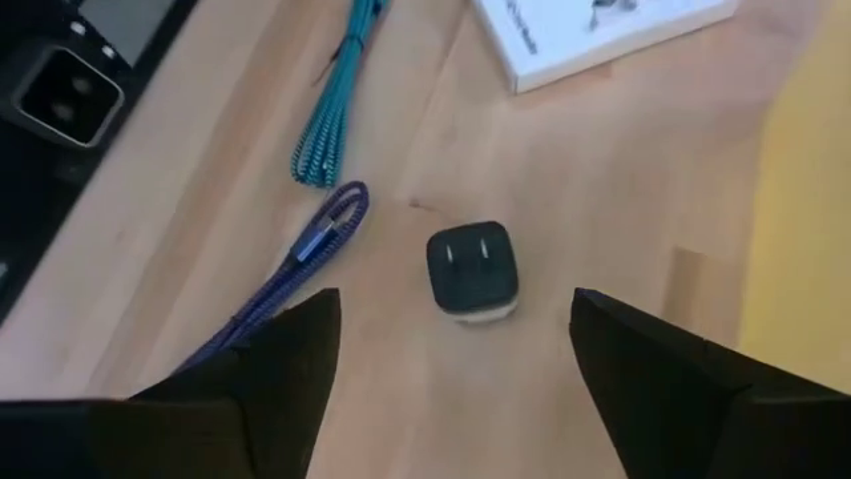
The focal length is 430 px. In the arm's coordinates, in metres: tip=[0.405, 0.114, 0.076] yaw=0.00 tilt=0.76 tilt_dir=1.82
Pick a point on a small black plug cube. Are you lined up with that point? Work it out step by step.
Small black plug cube: at (474, 270)
Where the gripper would land if lowered straight down: (491, 352)
Offset right in the picture ≈ -0.002 m
Offset up in the picture ≈ 0.025 m
Picture right, in the arm's axes = (cos(yaw), sin(yaw)) = (cos(0.00), sin(0.00)) = (1.000, 0.000)
Picture up, in the arm's axes = (-sin(yaw), cos(yaw)) = (0.000, 1.000)
Move = offset right * picture right + offset up * picture up = -0.002 * (1.000, 0.000) + 0.025 * (0.000, 1.000) = (-0.002, 0.025) m
New position = tip + move = (0.405, 0.114) + (-0.002, 0.025) = (0.403, 0.139) m
Distance to move = sqrt((-0.002)^2 + 0.025^2) = 0.025 m
Lined up (within 0.02 m)? 0.025 >= 0.02, so no
